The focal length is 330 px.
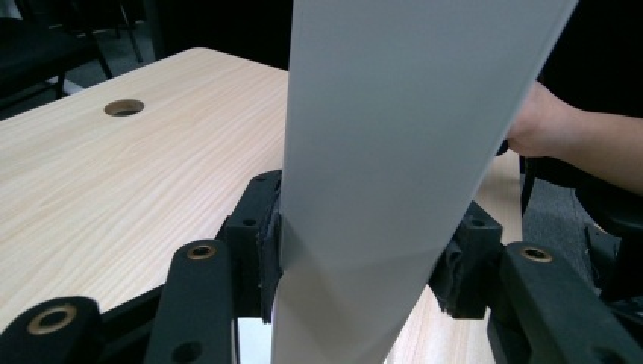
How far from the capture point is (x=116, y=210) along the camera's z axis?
310mm

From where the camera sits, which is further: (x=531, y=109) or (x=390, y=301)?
(x=531, y=109)

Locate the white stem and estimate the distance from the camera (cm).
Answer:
(379, 152), 6.7 cm

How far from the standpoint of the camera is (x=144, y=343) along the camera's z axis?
63 millimetres

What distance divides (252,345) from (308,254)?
0.564ft

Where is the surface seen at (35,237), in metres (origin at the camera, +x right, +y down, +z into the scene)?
(-0.244, 0.047, 0.279)

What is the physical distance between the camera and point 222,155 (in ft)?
1.28

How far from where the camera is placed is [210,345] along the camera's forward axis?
4.9cm

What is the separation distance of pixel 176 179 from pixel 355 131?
0.33 m

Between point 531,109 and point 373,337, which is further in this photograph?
point 531,109

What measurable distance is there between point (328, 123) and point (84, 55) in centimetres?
132.5

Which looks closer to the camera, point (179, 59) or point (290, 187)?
point (290, 187)

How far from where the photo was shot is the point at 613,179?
0.36 m

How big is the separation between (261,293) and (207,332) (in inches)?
1.18

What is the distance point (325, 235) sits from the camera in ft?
0.27

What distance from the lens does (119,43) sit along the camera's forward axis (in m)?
2.06

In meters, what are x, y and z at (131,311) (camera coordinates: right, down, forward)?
(-0.039, 0.026, 0.066)

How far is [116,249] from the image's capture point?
0.911ft
